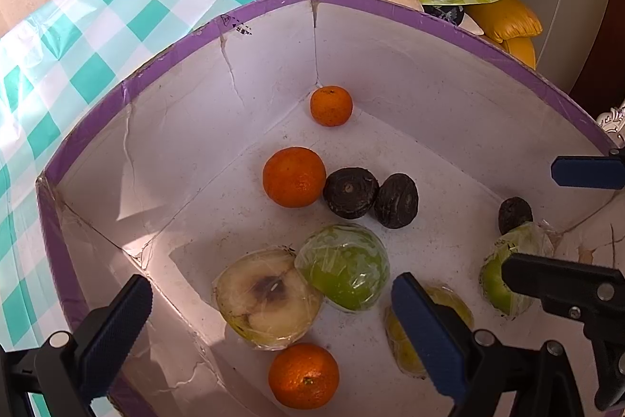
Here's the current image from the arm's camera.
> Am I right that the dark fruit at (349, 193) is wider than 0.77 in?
Yes.
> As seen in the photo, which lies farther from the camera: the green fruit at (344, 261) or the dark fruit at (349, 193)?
The dark fruit.
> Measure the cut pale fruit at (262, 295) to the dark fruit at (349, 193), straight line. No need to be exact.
4 in.
